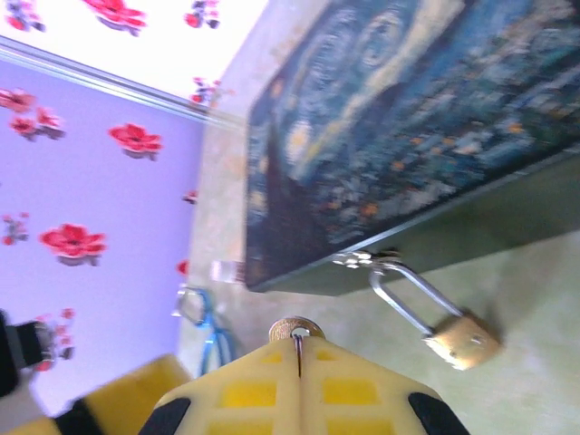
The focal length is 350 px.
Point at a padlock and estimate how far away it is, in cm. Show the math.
Position in the image: (462, 339)
Edges: (374, 268), (487, 359)
Apparent size = √((487 − 374)² + (359 − 268)²) = 145 px
Physical size ≈ 7.8 cm
Distance from the camera = focal length × physical size ÷ apparent size = 350 × 7.8 ÷ 145 = 18.8 cm
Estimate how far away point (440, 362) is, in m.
0.215
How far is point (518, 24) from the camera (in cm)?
11.9
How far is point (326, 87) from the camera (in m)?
0.223
